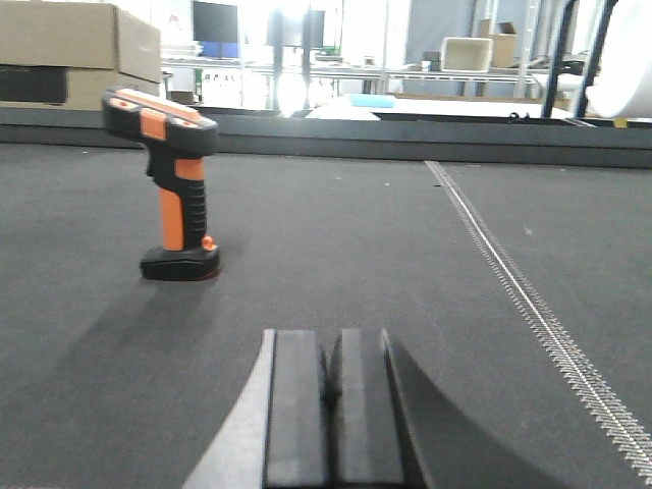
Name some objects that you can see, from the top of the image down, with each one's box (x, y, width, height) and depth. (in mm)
- white cylindrical roll: [587, 0, 65, 118], 1480 mm
- brown cardboard box: [0, 1, 161, 82], 1057 mm
- brown cardboard box: [0, 68, 159, 43], 1090 mm
- orange black handheld scanner: [103, 88, 116, 192], 447 mm

